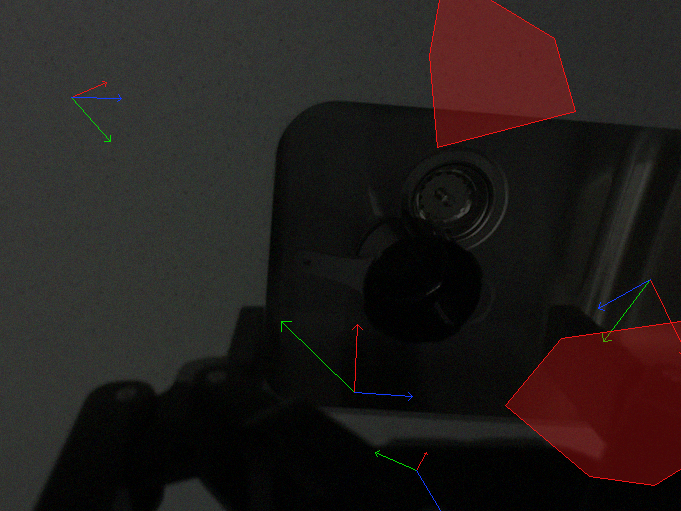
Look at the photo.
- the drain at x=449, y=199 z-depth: 0.575 metres
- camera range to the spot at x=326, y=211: 0.540 metres
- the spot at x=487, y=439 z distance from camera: 0.483 metres
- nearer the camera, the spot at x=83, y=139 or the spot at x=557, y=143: the spot at x=83, y=139
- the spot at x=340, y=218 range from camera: 0.548 metres
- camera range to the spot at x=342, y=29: 0.350 metres
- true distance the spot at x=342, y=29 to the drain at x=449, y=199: 0.269 metres
